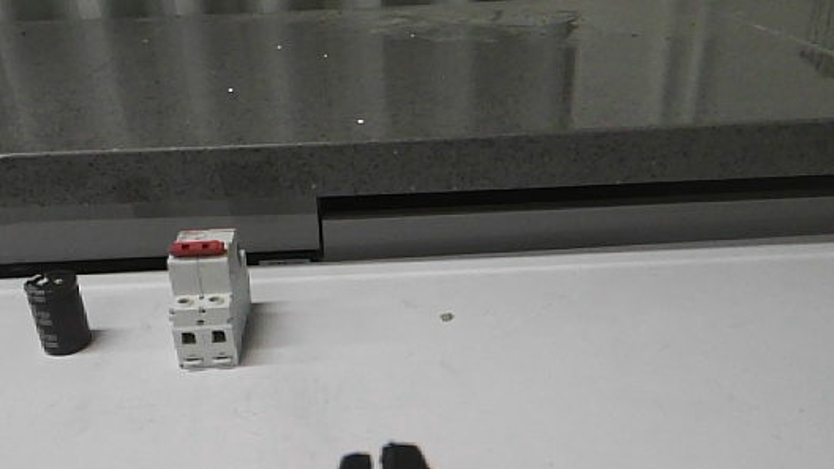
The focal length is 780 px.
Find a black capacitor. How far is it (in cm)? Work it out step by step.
Pixel: (54, 296)
Edges: (46, 271), (71, 353)
Size in the image = √((71 − 46)² + (353 − 271)²) = 86 px
Real size ≈ 5.2 cm
Distance from the camera = focal length × real size / size in the image = 780 × 5.2 / 86 = 47.2 cm
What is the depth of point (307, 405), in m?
0.432
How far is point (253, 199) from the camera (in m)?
0.569
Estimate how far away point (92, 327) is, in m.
0.515
